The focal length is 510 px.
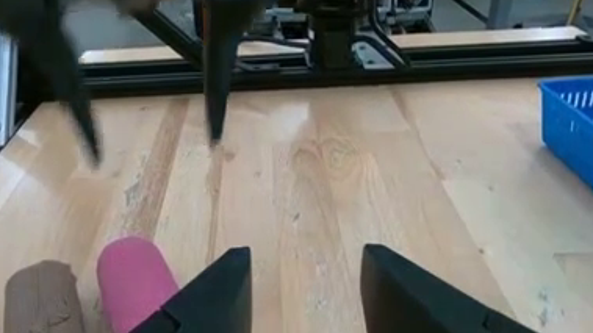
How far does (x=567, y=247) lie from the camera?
0.367 metres

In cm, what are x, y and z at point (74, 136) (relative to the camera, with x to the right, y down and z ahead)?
(-23.8, -3.2, 51.9)

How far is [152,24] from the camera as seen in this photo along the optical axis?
0.561 meters

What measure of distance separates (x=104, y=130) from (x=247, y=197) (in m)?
0.212

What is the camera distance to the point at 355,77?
61.3cm

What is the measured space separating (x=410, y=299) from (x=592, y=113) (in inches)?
18.99

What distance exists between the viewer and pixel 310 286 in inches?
13.11

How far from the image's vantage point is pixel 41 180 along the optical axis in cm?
44.8

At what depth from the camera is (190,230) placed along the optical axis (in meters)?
0.385

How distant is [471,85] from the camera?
0.611m

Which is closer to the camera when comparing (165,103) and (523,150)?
(523,150)

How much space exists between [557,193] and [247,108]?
1.040 feet

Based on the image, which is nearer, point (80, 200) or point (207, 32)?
point (207, 32)

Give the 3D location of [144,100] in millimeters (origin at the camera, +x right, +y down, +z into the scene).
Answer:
(-183, -79, 593)

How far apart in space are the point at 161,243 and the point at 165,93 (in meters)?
0.282

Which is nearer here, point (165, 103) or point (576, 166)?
point (576, 166)

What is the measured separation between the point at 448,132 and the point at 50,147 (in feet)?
1.328

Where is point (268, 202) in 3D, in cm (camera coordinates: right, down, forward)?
(-2.4, 3.0, 41.7)

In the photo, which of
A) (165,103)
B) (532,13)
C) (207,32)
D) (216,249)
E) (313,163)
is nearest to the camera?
(207,32)

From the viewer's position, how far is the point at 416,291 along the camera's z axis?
3.21 inches

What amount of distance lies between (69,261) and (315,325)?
185 millimetres

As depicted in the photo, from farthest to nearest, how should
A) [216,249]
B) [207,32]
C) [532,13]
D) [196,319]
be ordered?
1. [532,13]
2. [216,249]
3. [207,32]
4. [196,319]

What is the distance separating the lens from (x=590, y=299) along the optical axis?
0.325 m
